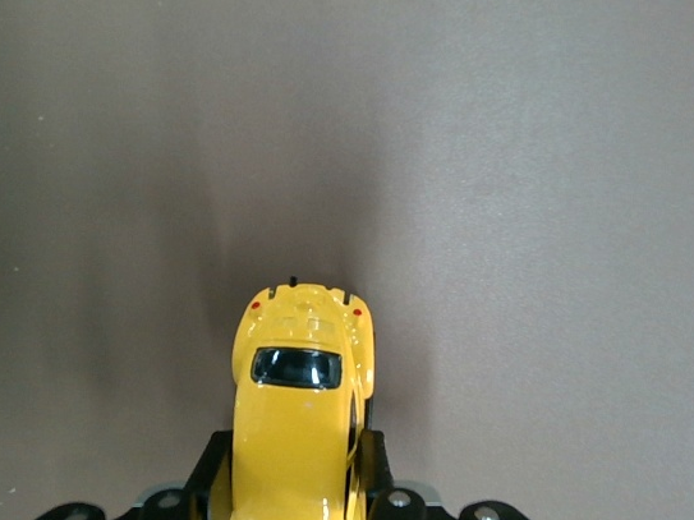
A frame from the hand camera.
Tell me the distance from the camera to the point at 371,178. Round it. Answer in a sentence.
In camera coordinates, the point at 371,178 has a depth of 17 cm.
Locate the yellow beetle car with one point.
299,433
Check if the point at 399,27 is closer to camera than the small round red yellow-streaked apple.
I can't see the small round red yellow-streaked apple here.
Give the 3D distance separating the point at 451,271 and the point at 630,516. Round it. Answer in a sentence.
As the crow flies, the point at 451,271 to the point at 630,516 is 12 cm.
